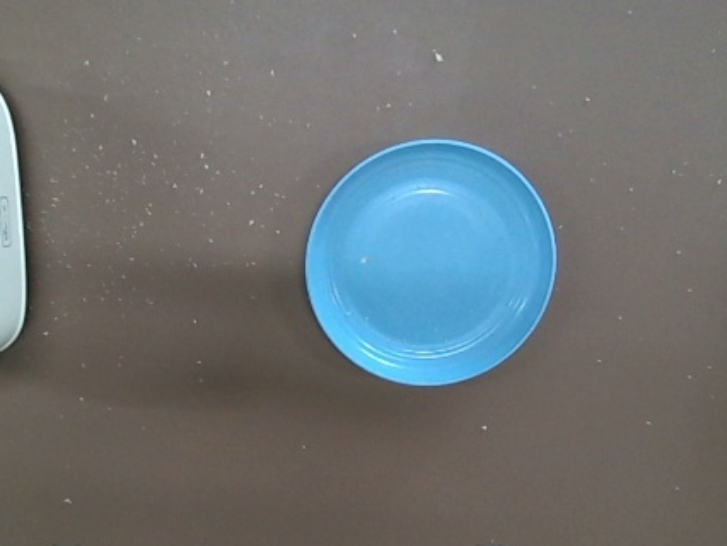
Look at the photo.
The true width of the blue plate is 197 mm.
